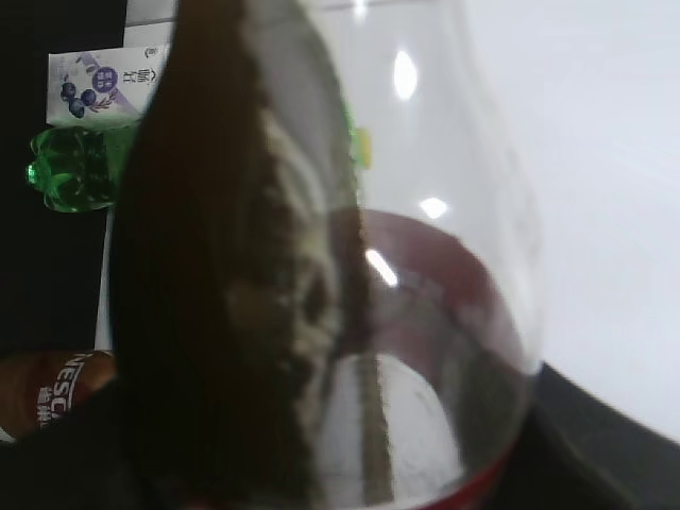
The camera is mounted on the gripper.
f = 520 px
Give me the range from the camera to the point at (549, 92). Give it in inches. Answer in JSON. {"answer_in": 13}
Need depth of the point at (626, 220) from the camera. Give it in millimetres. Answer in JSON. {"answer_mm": 318}
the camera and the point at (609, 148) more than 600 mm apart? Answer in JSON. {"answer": false}
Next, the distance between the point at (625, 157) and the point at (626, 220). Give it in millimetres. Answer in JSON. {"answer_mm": 39}
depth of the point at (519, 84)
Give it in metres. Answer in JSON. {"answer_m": 0.34}
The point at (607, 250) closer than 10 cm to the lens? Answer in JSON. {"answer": false}
